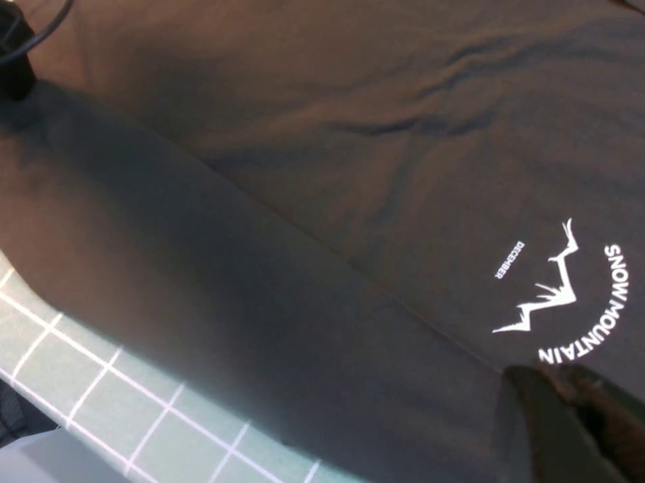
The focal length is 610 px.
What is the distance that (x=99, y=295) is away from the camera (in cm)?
41.3

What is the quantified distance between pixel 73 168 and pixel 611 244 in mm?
377

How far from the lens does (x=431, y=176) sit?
0.424m

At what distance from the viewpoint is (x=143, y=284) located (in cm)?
41.3

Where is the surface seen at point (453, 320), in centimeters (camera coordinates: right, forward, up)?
(8.4, 39.1, -5.1)

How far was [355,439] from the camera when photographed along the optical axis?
36.9 centimetres

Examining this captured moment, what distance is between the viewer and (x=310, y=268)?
0.406m

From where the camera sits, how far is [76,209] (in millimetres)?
435

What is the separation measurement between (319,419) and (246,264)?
0.370 feet

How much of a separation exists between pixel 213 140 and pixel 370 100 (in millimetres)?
117

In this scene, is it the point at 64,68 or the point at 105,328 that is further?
the point at 64,68

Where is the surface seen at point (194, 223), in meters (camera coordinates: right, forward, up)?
(-0.089, 0.424, 0.012)

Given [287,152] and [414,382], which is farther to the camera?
[287,152]

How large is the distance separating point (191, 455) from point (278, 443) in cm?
5.5

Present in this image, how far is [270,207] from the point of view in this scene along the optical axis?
424 mm

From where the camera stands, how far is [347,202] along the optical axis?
1.384ft

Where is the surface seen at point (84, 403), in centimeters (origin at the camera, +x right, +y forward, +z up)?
(-15.3, 39.3, -10.5)

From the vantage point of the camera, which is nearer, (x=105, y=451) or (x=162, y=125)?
(x=105, y=451)

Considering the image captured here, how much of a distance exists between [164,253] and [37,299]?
0.092 metres

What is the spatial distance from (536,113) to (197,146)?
24.3 centimetres

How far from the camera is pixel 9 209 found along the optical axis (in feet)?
1.447
